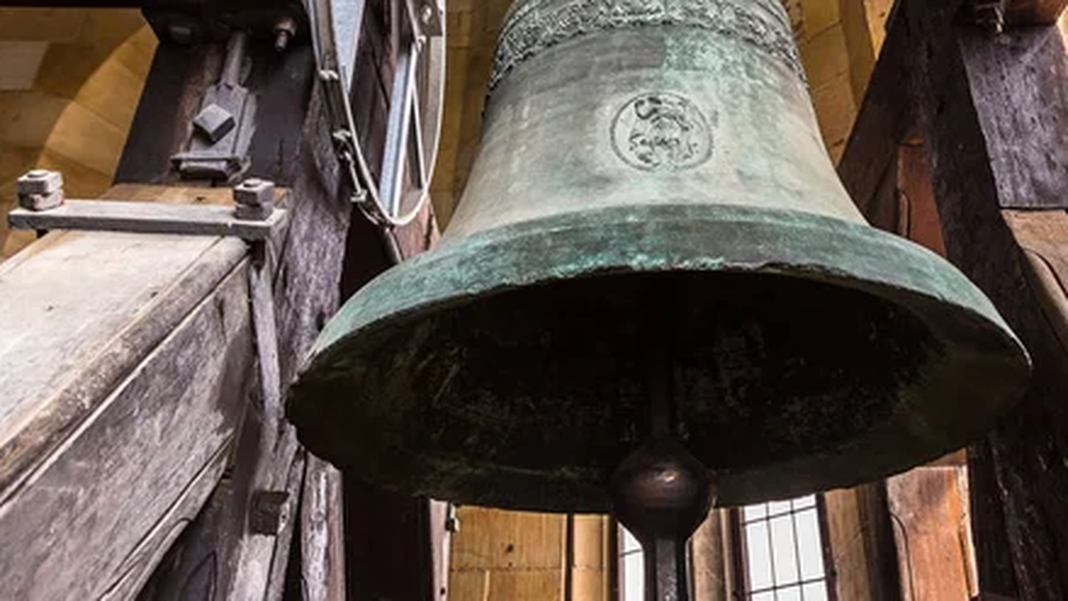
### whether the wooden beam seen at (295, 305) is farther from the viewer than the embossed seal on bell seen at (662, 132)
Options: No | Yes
Yes

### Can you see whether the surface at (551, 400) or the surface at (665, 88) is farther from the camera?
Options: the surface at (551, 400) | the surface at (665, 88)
the surface at (551, 400)

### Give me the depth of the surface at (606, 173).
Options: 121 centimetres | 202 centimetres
202 centimetres

